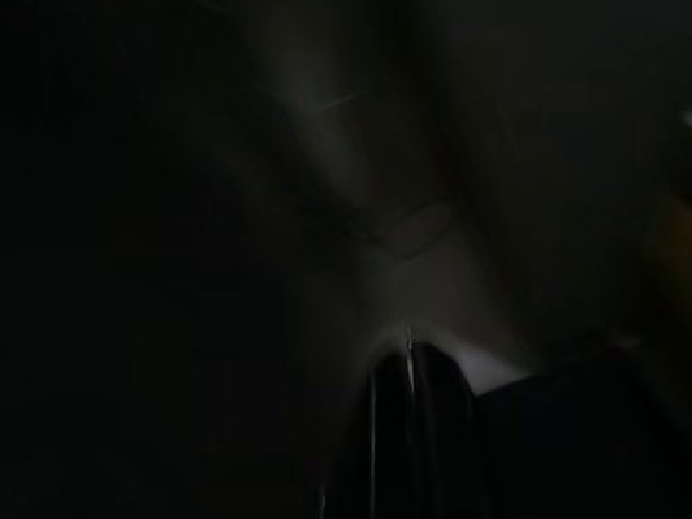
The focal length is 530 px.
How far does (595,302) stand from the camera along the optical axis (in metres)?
0.833

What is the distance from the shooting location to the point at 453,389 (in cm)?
8.9

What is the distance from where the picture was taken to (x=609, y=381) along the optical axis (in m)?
0.954

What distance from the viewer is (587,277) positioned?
0.812 m

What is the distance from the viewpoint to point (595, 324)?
0.875m

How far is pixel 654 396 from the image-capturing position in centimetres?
92.2

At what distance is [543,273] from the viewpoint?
0.816 metres

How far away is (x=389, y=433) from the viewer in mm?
81

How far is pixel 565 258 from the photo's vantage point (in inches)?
31.42
